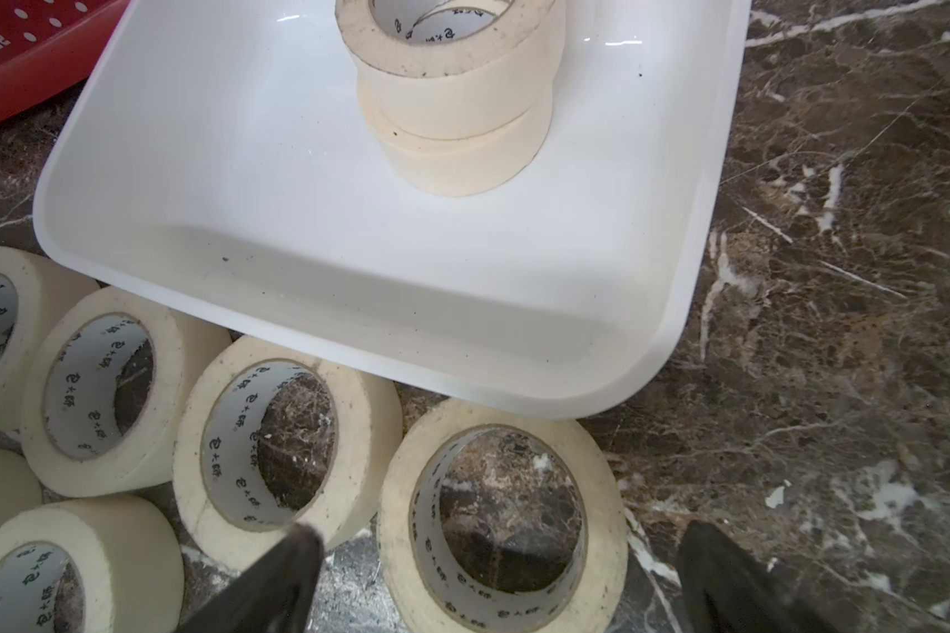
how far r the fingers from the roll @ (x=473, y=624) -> 9 centimeters
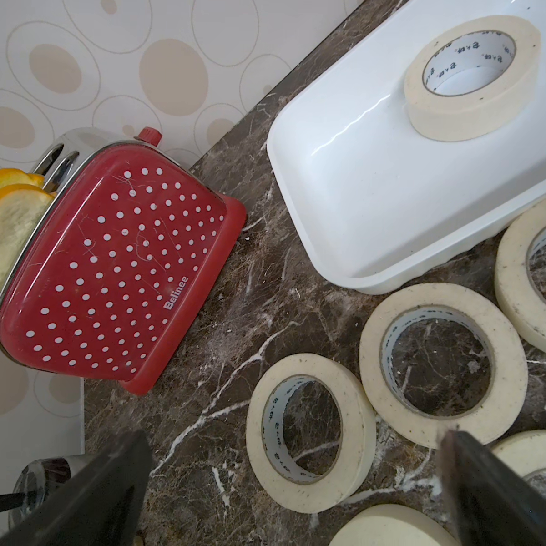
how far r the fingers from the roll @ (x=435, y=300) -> 19 centimeters
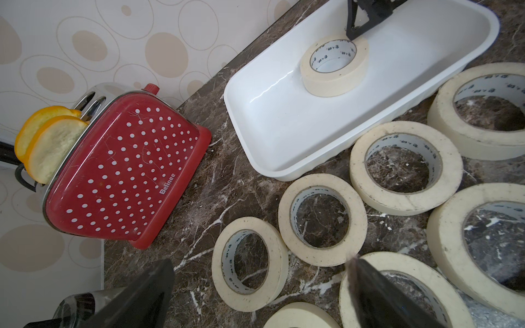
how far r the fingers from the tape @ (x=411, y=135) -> 26 centimeters
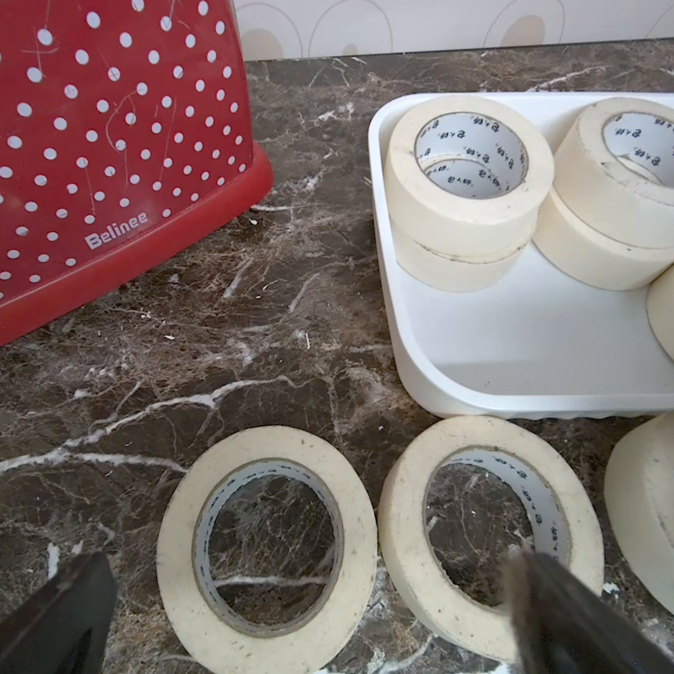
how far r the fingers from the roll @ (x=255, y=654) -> 14 centimeters
